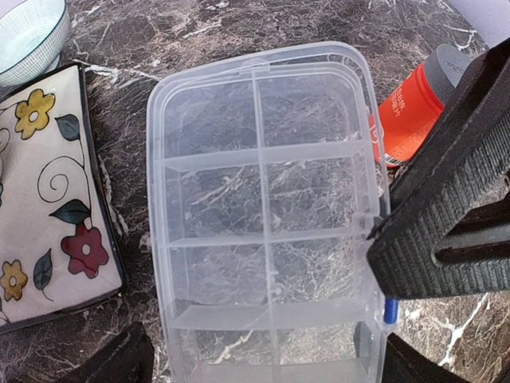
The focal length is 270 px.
If this photo were rotated a quarter turn anticlockwise, which part would the flowered tray at (60, 263) end up in, top or bottom?
[A] top
[B] bottom

B

A vertical line starts at the photo's centre and slides sideways. To reach a side edge without ever crossing the flowered tray at (60, 263), which way should it slide, left or right?
[A] left
[B] right

B

